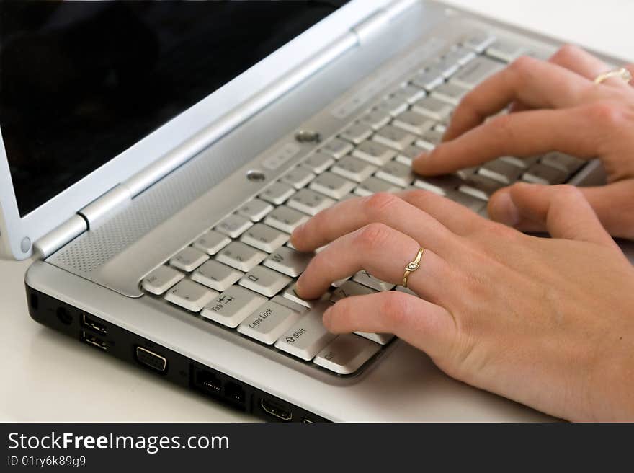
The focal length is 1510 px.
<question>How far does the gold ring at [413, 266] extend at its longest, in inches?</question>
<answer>0.8 in</answer>
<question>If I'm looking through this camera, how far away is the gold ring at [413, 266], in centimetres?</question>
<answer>70.2 cm</answer>
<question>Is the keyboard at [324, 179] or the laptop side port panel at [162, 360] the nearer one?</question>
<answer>the laptop side port panel</answer>
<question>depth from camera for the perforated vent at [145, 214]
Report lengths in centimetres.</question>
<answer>77.3 cm</answer>
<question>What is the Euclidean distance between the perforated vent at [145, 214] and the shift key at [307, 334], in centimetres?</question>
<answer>12.5 cm</answer>
